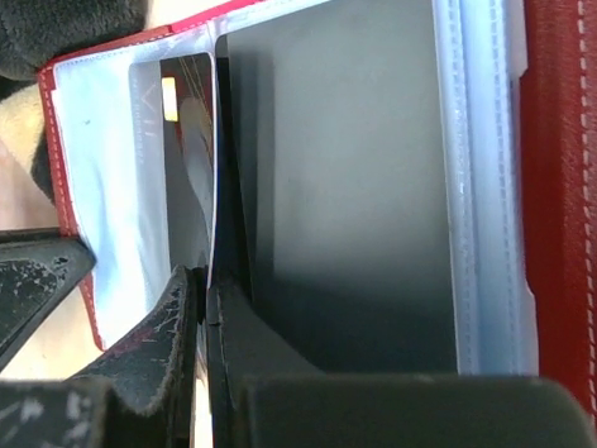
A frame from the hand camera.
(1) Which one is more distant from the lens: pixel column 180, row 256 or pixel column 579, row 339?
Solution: pixel column 180, row 256
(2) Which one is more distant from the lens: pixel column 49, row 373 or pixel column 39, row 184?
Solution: pixel column 49, row 373
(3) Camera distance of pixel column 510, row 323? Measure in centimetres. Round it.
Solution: 10
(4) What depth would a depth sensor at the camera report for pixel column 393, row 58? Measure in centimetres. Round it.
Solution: 11
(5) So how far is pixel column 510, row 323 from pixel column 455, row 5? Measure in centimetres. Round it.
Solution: 6
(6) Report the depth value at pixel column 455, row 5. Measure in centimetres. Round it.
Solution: 10
